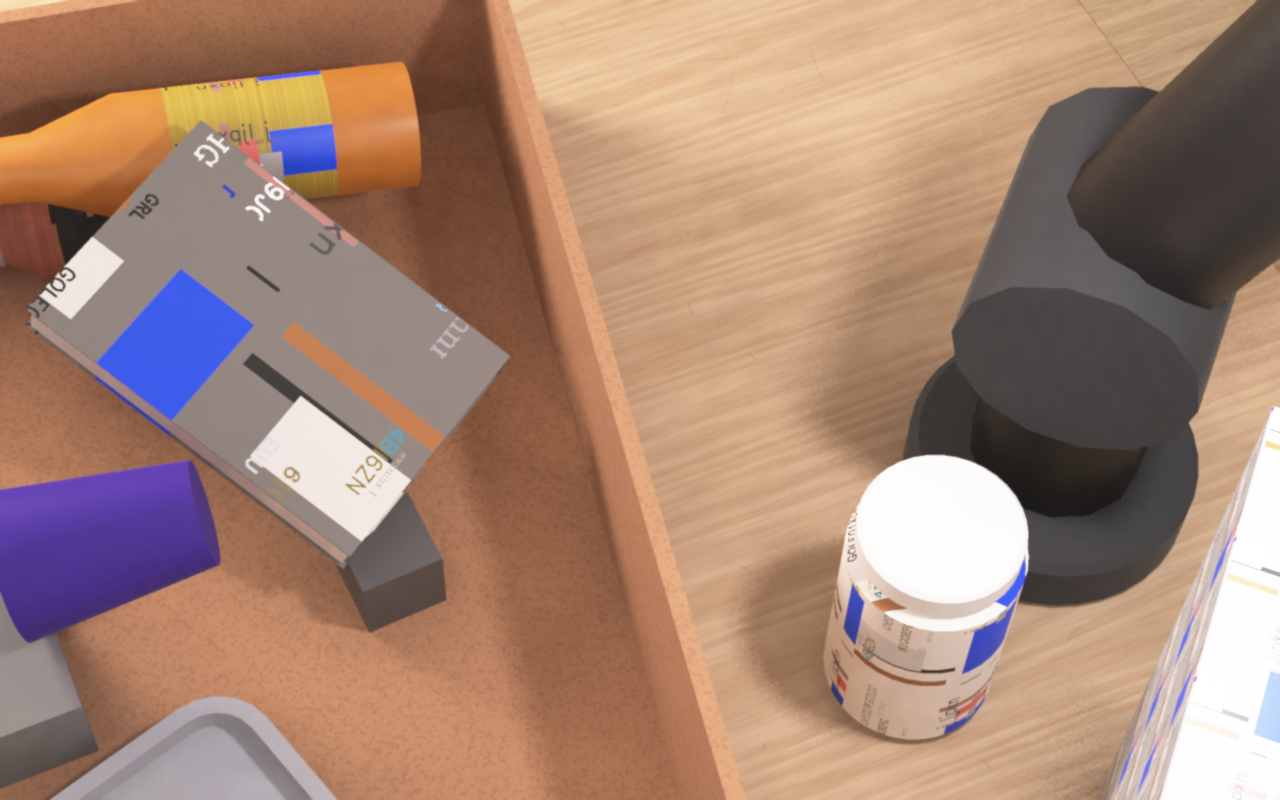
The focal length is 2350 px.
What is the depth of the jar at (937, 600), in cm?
95.8
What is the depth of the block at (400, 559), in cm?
104.2
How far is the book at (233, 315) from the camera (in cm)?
104.0
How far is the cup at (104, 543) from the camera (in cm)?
98.2
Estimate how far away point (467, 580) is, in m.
1.076
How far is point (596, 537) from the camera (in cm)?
109.0
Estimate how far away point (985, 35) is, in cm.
127.1
